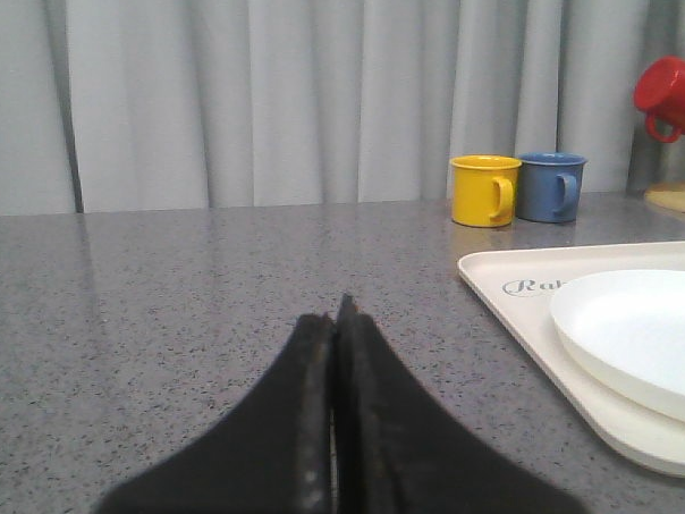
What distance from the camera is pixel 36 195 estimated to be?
2.208ft

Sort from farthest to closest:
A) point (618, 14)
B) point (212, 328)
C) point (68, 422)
point (618, 14) > point (212, 328) > point (68, 422)

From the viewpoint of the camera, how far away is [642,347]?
343mm

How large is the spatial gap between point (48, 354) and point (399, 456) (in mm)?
347

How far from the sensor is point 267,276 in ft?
1.567

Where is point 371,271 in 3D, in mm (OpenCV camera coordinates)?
(25, 13, 482)

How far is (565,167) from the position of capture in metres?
0.587

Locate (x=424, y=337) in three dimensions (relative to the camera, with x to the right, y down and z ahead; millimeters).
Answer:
(54, 53, 369)

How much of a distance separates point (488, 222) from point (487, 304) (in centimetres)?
21.7

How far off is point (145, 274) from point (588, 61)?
59.8 centimetres

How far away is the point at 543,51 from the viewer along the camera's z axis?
0.688m

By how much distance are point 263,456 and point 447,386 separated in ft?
0.856

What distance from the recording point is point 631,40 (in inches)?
27.43

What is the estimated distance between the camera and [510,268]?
18.82 inches

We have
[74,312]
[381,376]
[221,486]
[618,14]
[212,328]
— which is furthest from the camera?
[618,14]

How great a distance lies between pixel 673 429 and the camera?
273mm

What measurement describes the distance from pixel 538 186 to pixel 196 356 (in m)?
0.420

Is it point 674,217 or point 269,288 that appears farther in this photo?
point 674,217

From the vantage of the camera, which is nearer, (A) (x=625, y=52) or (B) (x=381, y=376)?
(B) (x=381, y=376)

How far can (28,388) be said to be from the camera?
0.319 meters

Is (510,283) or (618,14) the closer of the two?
(510,283)

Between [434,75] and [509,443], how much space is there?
1.754ft

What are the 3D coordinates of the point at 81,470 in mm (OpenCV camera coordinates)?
(-117, 95, 255)
